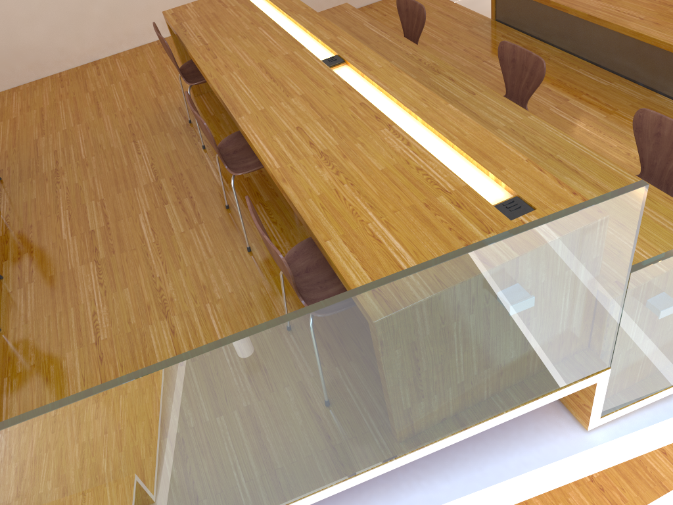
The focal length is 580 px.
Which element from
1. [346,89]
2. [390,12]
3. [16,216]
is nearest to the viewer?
[346,89]

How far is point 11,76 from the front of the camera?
16.4ft

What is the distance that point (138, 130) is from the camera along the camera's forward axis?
13.1 ft

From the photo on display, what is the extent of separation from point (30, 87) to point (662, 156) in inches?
189

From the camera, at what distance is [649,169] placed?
249 centimetres

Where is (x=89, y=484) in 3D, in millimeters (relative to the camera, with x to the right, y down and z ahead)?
(-622, 584, 1465)

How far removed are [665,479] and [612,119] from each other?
8.61ft

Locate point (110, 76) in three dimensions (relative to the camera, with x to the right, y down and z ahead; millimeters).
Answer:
(-1866, -1453, 4818)

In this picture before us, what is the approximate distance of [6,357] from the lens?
8.37 ft

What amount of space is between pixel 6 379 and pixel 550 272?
2205 millimetres

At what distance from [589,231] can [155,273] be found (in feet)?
6.57

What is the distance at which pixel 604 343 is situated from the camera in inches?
73.9

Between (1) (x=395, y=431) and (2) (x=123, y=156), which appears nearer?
(1) (x=395, y=431)

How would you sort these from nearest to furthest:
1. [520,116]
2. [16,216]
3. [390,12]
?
[520,116] → [16,216] → [390,12]

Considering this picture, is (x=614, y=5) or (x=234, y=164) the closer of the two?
(x=234, y=164)

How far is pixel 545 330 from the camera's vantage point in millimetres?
1722

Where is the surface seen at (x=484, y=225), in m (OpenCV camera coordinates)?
(0.44, -0.08, 1.72)

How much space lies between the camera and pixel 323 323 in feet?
4.58

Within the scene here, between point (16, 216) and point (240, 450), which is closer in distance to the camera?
point (240, 450)

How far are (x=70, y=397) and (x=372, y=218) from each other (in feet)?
3.25

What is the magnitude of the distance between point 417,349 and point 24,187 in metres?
3.09

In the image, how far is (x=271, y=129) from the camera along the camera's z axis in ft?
7.87

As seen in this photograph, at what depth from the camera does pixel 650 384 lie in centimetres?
216
